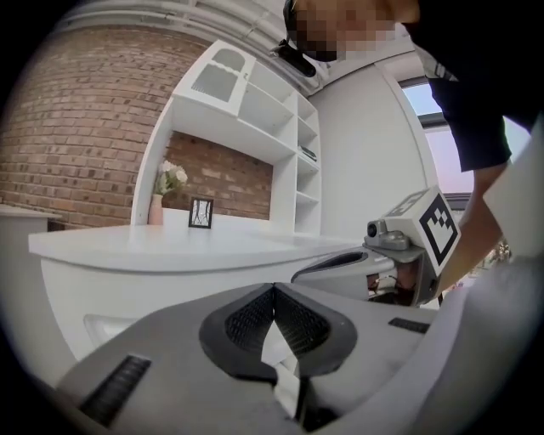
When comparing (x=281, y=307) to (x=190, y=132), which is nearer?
(x=281, y=307)

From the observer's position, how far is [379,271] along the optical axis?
95 millimetres

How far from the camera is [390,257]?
0.10m

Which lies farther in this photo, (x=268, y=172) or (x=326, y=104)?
(x=326, y=104)

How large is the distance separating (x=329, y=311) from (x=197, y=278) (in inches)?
4.74

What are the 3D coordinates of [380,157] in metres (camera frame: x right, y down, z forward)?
(0.919, -0.519, 0.860)

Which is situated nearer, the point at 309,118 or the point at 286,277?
the point at 286,277

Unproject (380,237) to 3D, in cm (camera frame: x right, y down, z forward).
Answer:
(13.5, 2.5, 13.4)

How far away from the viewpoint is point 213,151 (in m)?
0.75

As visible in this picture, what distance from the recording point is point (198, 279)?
0.11 meters

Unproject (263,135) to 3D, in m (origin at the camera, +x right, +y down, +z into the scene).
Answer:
(-0.059, -0.455, 0.638)

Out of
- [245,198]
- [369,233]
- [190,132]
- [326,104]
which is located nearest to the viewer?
[369,233]

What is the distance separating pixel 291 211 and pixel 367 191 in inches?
28.67

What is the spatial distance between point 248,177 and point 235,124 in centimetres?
41.4

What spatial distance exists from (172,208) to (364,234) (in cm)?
136.5

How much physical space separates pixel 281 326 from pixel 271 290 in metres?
0.03

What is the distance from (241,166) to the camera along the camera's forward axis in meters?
0.89

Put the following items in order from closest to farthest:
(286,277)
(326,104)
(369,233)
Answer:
1. (369,233)
2. (286,277)
3. (326,104)

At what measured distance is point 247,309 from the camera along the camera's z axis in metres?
0.07

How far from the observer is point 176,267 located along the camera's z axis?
0.318 ft

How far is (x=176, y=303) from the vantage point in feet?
0.31

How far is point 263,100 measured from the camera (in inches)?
27.09

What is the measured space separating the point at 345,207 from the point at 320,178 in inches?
14.80
